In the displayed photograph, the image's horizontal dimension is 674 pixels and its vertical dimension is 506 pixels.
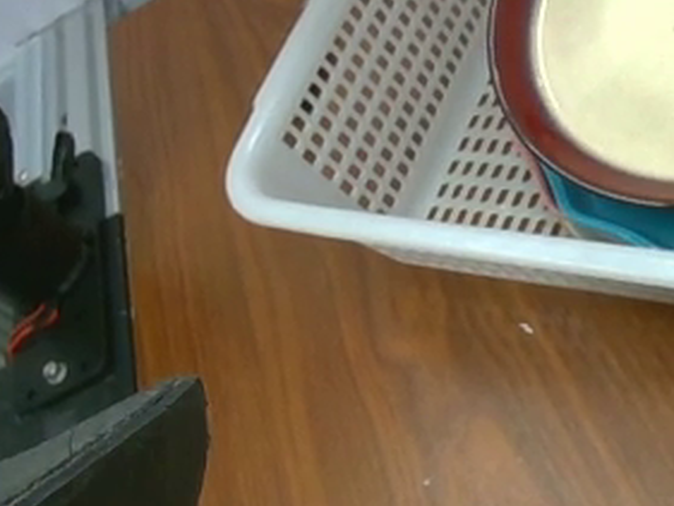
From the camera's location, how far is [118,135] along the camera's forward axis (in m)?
0.723

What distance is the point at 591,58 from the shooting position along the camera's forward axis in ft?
1.333

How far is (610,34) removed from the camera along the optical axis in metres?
0.404

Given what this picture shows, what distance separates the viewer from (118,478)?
11.9cm

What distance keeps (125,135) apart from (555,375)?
1.334 feet

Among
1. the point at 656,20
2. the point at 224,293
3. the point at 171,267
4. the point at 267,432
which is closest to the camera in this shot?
the point at 656,20

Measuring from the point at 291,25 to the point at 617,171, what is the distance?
37.0 centimetres

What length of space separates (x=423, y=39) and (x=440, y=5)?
2.4 cm

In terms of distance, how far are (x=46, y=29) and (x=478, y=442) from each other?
58.7 cm

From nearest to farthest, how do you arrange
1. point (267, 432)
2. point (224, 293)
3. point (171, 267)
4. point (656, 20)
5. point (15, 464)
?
point (15, 464)
point (656, 20)
point (267, 432)
point (224, 293)
point (171, 267)

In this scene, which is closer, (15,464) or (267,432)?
(15,464)

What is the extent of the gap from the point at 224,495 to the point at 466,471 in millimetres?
136

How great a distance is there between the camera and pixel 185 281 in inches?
23.59

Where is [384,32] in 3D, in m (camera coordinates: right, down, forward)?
(0.027, -0.118, 0.512)

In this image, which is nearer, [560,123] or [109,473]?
[109,473]

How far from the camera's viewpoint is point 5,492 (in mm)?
100

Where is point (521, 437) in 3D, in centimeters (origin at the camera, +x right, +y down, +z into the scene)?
(8.5, 8.5, 42.5)

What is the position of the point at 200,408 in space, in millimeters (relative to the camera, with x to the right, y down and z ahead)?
(-21, 24, 151)

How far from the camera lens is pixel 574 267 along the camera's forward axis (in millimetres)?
339

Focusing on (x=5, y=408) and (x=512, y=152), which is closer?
(x=512, y=152)

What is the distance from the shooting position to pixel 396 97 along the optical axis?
1.706 ft

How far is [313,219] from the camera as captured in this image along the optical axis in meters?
0.415

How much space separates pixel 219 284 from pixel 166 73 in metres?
0.223
